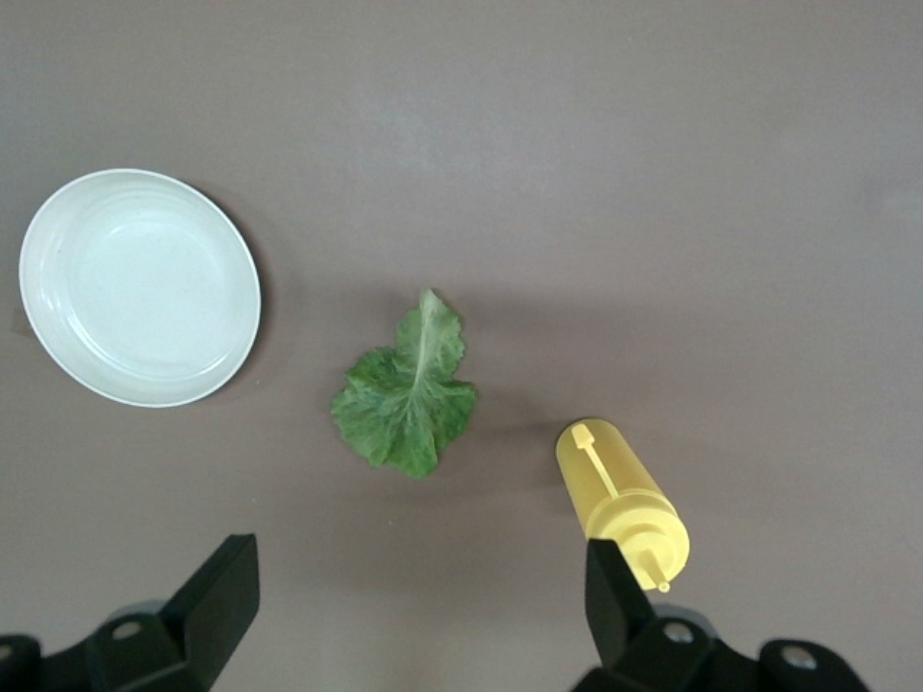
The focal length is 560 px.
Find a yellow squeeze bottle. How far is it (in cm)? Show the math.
Position in the image: (620, 503)
Opposite edges: (585, 532), (654, 482)
Size in pixels = √((654 − 585)² + (532 − 482)²) = 85 px
Actual size ≈ 5.9 cm
Distance from the camera = focal length × actual size ÷ size in pixels = 560 × 5.9 ÷ 85 = 38.9 cm
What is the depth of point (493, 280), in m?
0.48
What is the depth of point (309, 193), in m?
0.46
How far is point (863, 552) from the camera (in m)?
0.54
